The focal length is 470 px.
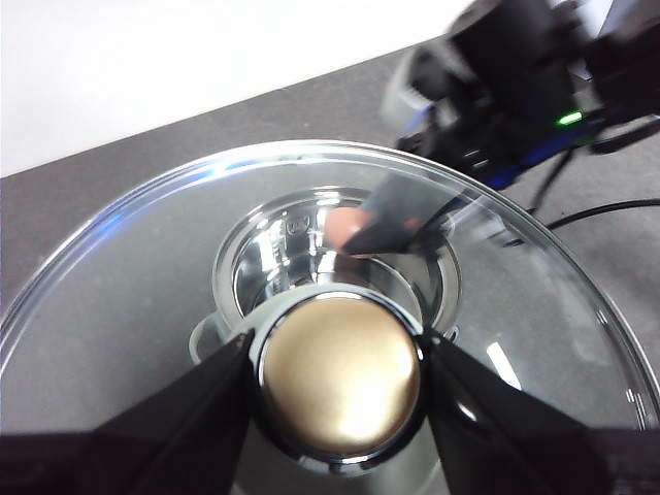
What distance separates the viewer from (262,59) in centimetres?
83.0

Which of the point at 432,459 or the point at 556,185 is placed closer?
the point at 432,459

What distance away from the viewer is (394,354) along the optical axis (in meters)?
0.110

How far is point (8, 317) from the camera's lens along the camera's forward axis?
0.587 feet

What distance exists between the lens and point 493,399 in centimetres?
8.9

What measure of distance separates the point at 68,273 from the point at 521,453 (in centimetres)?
18.3

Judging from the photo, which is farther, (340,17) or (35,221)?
(340,17)

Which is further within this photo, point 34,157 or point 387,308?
point 34,157

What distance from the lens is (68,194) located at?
70.4 cm

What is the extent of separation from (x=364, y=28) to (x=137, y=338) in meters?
0.754

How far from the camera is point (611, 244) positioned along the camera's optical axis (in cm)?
67.8

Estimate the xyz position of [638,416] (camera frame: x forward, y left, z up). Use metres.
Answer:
(0.181, -0.116, -0.065)

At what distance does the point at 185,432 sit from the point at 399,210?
7.37 inches

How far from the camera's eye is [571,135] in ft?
0.945

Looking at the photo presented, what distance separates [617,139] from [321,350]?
28.4 centimetres

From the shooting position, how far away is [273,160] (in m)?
0.220

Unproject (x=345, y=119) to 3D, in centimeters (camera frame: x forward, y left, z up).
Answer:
(85.3, -1.5, 23.5)
